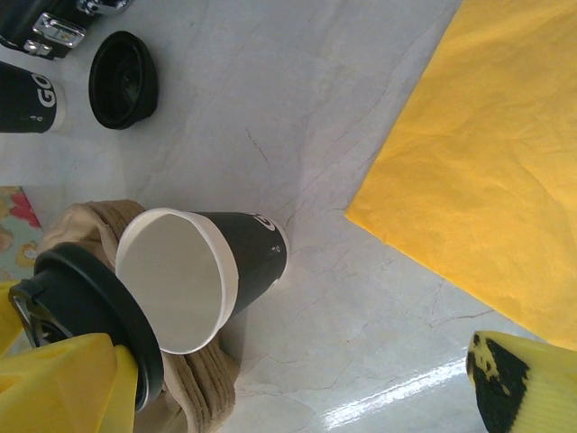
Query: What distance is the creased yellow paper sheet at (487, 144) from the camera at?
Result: roughly 22.0 cm
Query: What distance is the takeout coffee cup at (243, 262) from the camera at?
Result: roughly 21.6 cm
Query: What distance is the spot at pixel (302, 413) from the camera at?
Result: roughly 30.1 cm
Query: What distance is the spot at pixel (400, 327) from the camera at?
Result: roughly 25.8 cm
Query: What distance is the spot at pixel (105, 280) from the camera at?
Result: roughly 14.8 cm
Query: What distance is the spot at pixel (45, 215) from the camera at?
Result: roughly 44.4 cm
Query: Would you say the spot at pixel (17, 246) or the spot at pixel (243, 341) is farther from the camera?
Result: the spot at pixel (17, 246)
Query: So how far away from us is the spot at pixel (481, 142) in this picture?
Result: roughly 22.2 cm
